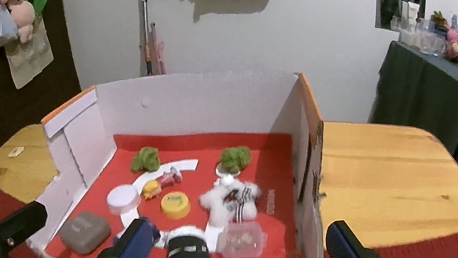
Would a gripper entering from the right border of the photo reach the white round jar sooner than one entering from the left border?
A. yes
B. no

B.

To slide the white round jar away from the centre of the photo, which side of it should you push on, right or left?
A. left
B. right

B.

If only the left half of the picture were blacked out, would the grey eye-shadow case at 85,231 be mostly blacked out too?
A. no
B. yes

B.

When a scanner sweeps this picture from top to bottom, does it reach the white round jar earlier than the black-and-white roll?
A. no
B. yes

B.

